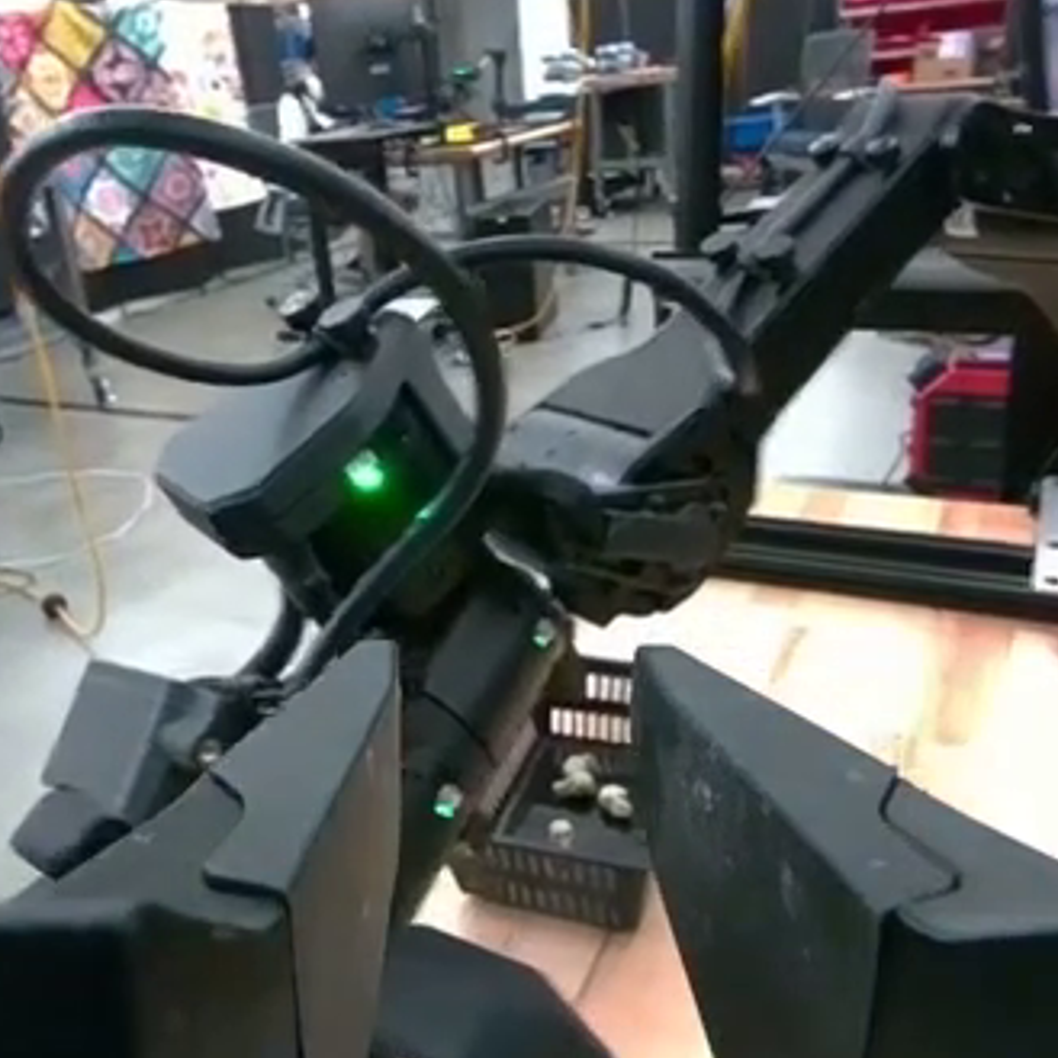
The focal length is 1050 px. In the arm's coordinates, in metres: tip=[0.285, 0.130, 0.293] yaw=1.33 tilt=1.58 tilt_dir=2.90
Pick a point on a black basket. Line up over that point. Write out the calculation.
Black basket: at (577, 882)
Spot straight below the gripper: below the picture
Offset right in the picture: about 0.028 m
Offset up in the picture: about 0.271 m
Picture right, in the arm's axes = (cos(yaw), sin(yaw)) = (cos(1.33), sin(1.33)) = (0.238, 0.971)
Picture up, in the arm's axes = (-sin(yaw), cos(yaw)) = (-0.971, 0.238)
Move = offset right * picture right + offset up * picture up = 0.028 * (0.238, 0.971) + 0.271 * (-0.971, 0.238) = (-0.256, 0.092) m
Goal = tip + move = (0.285, 0.130) + (-0.256, 0.092) = (0.029, 0.222) m
Distance to move = sqrt((-0.256)^2 + 0.092^2) = 0.272 m
Lined up before moving (within 0.02 m)? 0.272 >= 0.02, so no
